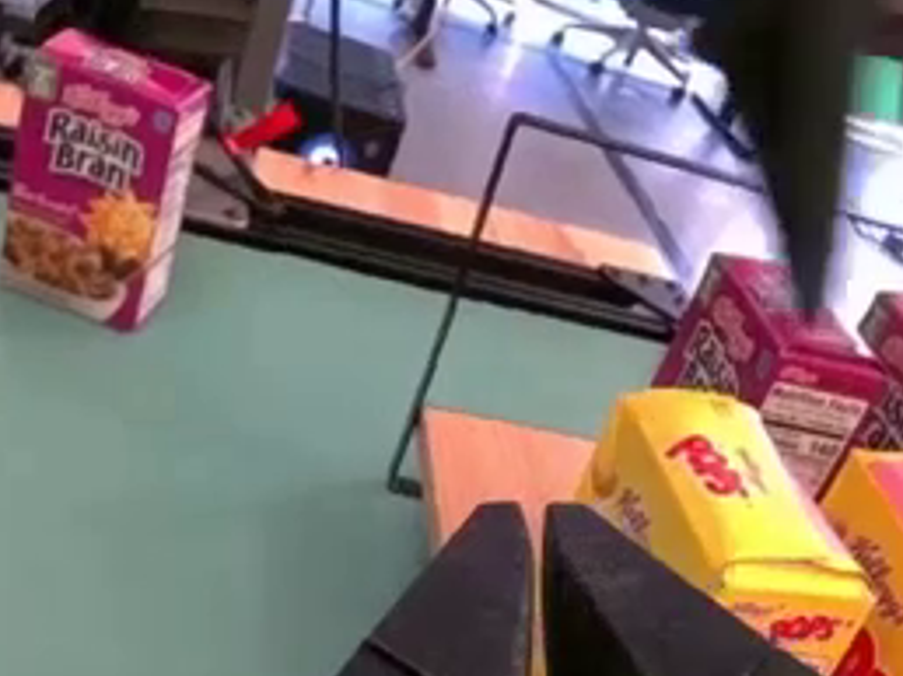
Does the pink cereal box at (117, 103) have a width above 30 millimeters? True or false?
true

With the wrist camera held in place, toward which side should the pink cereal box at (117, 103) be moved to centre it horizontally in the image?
right

